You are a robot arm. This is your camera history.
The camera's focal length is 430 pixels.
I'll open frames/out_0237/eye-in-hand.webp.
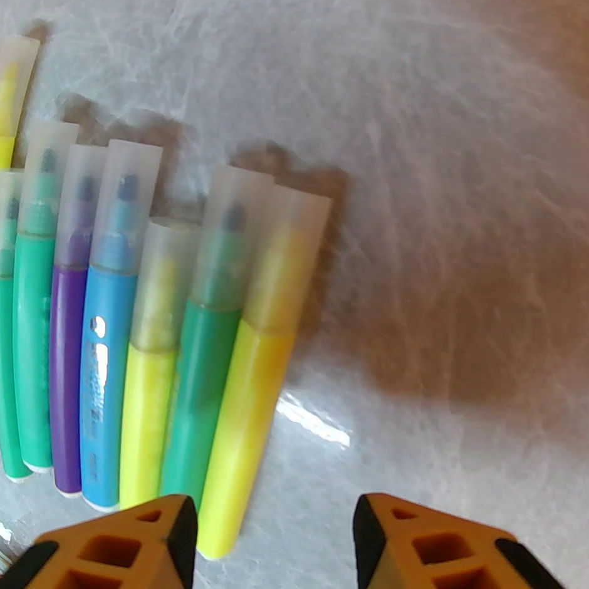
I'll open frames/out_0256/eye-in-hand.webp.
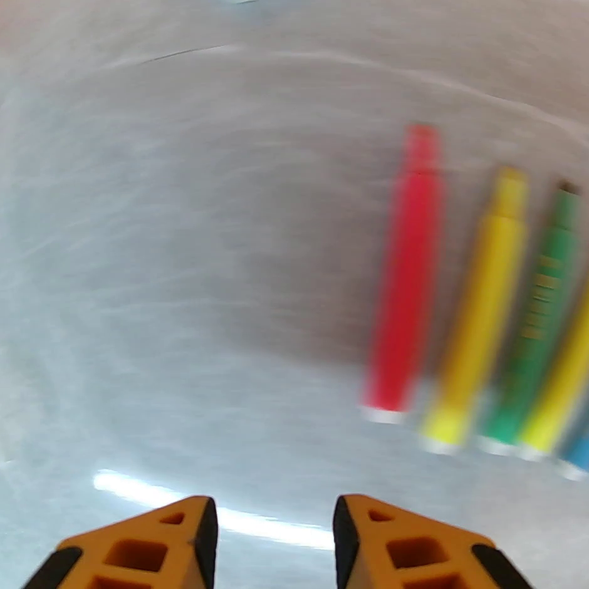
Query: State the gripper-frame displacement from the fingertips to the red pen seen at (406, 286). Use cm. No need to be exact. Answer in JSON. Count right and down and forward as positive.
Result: {"right_cm": 5, "down_cm": -2, "forward_cm": 8}
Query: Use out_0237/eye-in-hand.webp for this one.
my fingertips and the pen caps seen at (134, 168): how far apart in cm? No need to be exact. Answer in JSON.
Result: {"answer_cm": 9}
